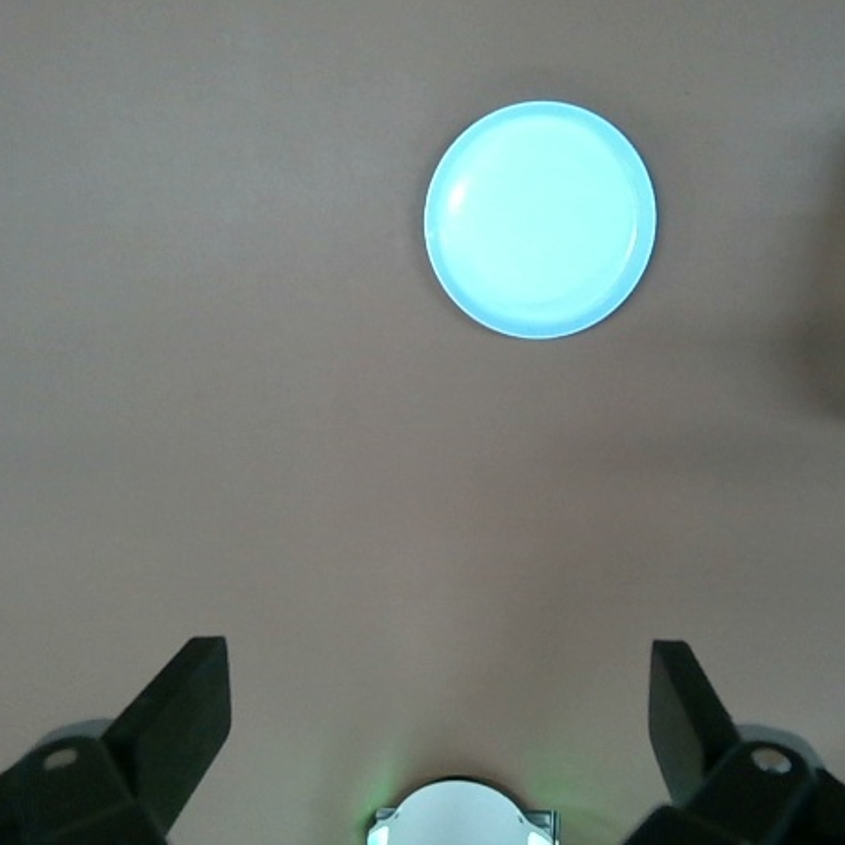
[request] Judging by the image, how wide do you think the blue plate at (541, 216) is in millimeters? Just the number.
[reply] 186
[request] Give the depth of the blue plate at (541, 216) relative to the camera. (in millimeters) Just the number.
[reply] 584
